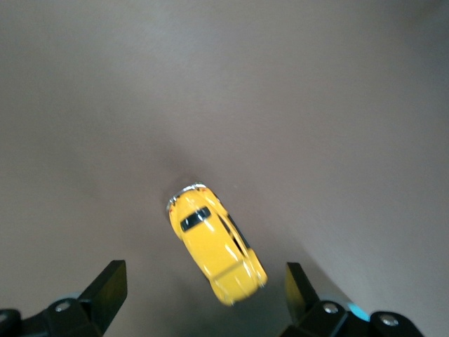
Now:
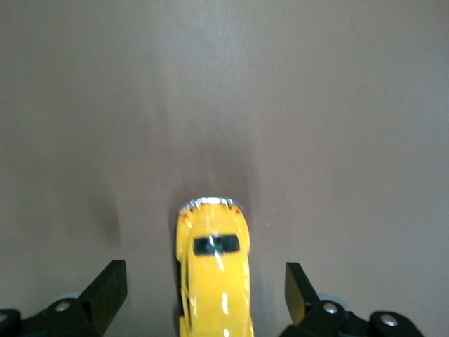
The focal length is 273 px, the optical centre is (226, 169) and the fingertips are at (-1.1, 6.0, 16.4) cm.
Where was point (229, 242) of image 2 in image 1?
[202, 214]
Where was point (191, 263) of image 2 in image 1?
[185, 239]
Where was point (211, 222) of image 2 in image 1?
[187, 205]
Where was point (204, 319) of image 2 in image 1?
[214, 271]
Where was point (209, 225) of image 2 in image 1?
[186, 208]
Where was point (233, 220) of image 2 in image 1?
[202, 197]
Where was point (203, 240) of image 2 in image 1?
[185, 220]
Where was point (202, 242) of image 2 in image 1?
[185, 222]
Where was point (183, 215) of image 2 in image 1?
[170, 210]
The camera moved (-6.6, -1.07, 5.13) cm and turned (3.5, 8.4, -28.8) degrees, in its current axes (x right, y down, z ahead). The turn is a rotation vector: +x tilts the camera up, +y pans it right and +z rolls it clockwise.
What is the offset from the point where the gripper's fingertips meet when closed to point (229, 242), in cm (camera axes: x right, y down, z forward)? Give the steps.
Same point in image 1: (202, 214)
Lens distortion: small
Without the rotation = (202, 214) rotated by (-3.5, -8.4, 28.8) degrees = (138, 204)
Parallax in x = 138 − 229 = -91 px
Pixels from centre = 138 − 226 = -88 px
Depth = (focal length × move right − pixels from centre × move ahead) / parallax = (273 × (-6.6) − (-88) × 5.13) / (-91) = (-1801.8 − (-451.44)) / (-91) = -1350.36 / (-91) = 14.8 cm
Right of the camera = (x − centre x) × depth / focal length = (229 − 226) × 14.8 / 273 = 0.2 cm
Down from the camera = (y − centre y) × depth / focal length = (242 − 169) × 14.8 / 273 = 4.0 cm
From the fingertips = (right, down, depth) − fingertips = (0.2, 4.0, 14.8) − (-1.1, 6.0, 16.4) = (1.3, -2.0, -1.6) cm
Between the fingers? no
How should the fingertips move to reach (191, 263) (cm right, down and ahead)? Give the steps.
Same point in image 1: (185, 239)
Lens distortion: small
Without the rotation = (185, 239) rotated by (-3.5, -8.4, 28.8) degrees = (108, 219)
Parallax in x = 108 − 191 = -83 px
Pixels from centre = 108 − 226 = -118 px
Depth = (focal length × move right − pixels from centre × move ahead) / parallax = (273 × (-6.6) − (-118) × 5.13) / (-83) = (-1801.8 − (-605.34)) / (-83) = -1196.46 / (-83) = 14.4 cm
Right of the camera = (x − centre x) × depth / focal length = (191 − 226) × 14.4 / 273 = -1.8 cm
Down from the camera = (y − centre y) × depth / focal length = (263 − 169) × 14.4 / 273 = 5.0 cm
From the fingertips = (right, down, depth) − fingertips = (-1.8, 5.0, 14.4) − (-1.1, 6.0, 16.4) = (-0.7, -1.0, -2.0) cm
Between the fingers? maybe
